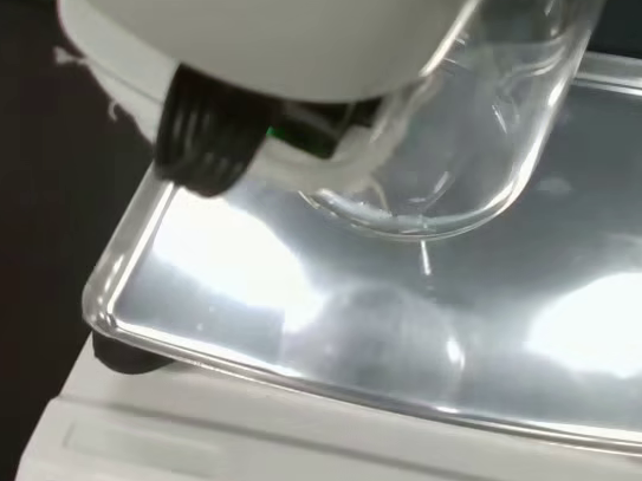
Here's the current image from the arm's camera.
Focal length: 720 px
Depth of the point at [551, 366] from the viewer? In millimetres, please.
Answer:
195 millimetres
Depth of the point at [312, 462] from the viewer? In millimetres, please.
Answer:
187 millimetres
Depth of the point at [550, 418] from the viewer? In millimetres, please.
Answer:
187 millimetres
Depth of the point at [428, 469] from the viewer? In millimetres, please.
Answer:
187 millimetres
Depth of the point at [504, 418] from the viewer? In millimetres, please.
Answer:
187 millimetres
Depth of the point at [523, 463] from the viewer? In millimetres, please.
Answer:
189 millimetres
